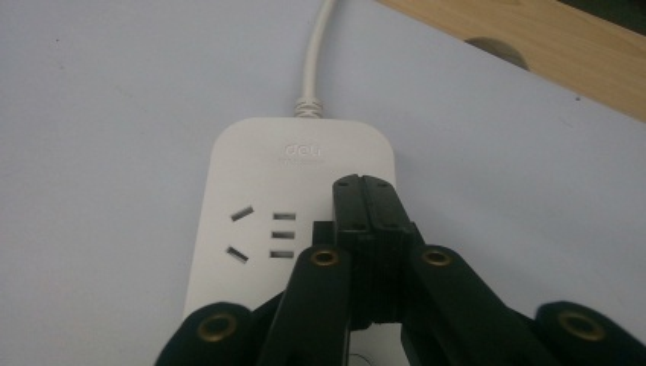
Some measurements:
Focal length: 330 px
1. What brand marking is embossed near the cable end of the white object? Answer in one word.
deli
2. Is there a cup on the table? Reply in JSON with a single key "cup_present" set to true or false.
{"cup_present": false}
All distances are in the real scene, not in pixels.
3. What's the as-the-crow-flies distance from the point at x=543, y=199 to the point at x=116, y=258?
About 19.4 cm.
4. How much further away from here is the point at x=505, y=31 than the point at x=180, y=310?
9.2 cm farther.
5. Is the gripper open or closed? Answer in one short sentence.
The gripper is closed.
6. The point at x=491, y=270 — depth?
The point at x=491, y=270 sits about 14.3 cm away.
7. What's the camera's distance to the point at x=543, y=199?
About 15.8 cm.
